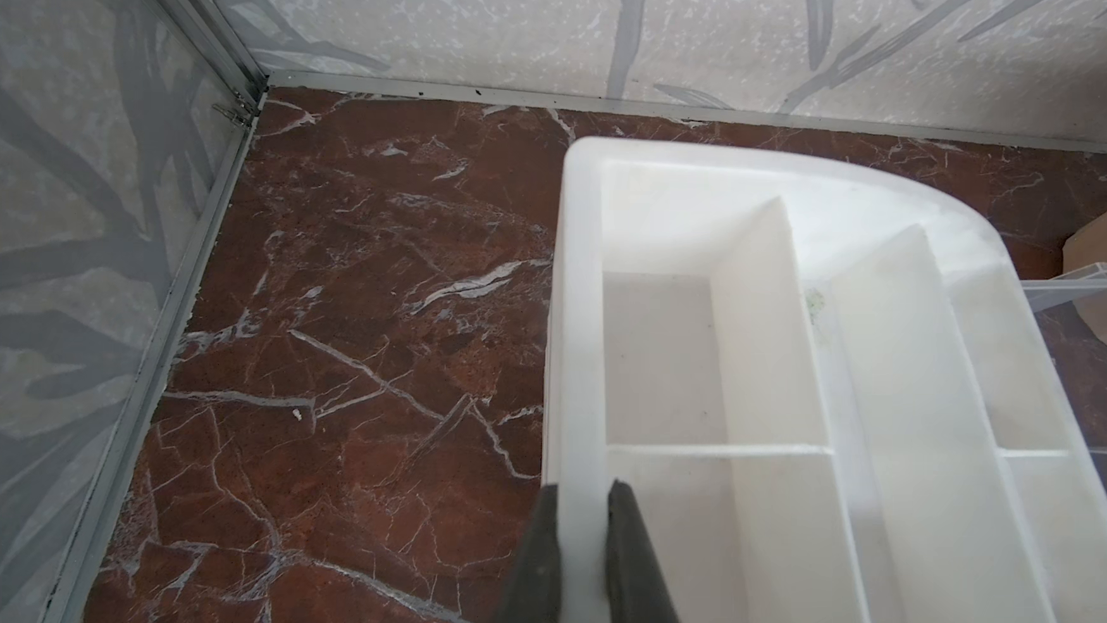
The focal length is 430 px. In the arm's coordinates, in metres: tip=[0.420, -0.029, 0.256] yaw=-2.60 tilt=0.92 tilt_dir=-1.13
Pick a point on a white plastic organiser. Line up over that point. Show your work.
White plastic organiser: pixel (801, 368)
Spot straight below the gripper: (587, 505)
Offset right in the image ≈ 0.072 m
Offset up in the image ≈ 0.035 m
Image right, in the arm's axes = (cos(yaw), sin(yaw)) = (cos(-2.60), sin(-2.60)) = (-0.857, -0.516)
Image up, in the arm's axes = (-sin(yaw), cos(yaw)) = (0.516, -0.857)
Move = offset right · image right + offset up · image up = 0.072 · (-0.857, -0.516) + 0.035 · (0.516, -0.857) = (-0.044, -0.067) m
Target = tip + move = (0.420, -0.029) + (-0.044, -0.067) = (0.376, -0.096) m
Distance to move = √((-0.044)² + (-0.067)²) = 0.080 m
Lined up before moving (within 0.02 m)? 0.080 ≥ 0.02, so no
